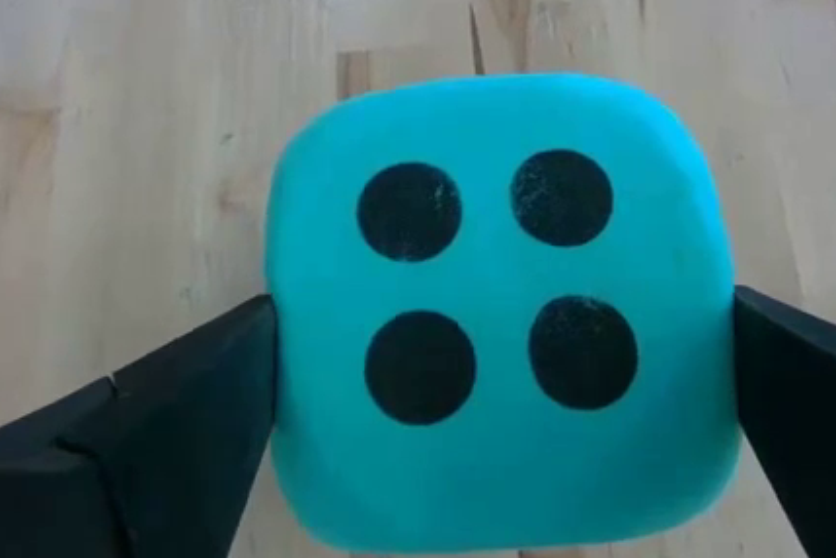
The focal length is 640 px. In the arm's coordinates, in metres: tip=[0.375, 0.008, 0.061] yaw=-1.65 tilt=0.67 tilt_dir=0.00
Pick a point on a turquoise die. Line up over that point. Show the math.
Turquoise die: at (503, 311)
Going straight down, the gripper lands at: (516, 327)
Gap right in the image ≈ -0.002 m
Gap up in the image ≈ 0.002 m
Image right, in the arm's axes = (cos(yaw), sin(yaw)) = (cos(-1.65), sin(-1.65)) = (-0.079, -0.997)
Image up, in the arm's axes = (-sin(yaw), cos(yaw)) = (0.997, -0.079)
Move = gap right * image right + gap up * image up = -0.002 * (-0.079, -0.997) + 0.002 * (0.997, -0.079) = (0.002, 0.002) m
New position = tip + move = (0.375, 0.008) + (0.002, 0.002) = (0.377, 0.010) m
Length of the move = sqrt(0.002^2 + 0.002^2) = 0.003 m
Already lined up (within 0.02 m)? 0.003 < 0.02, so yes
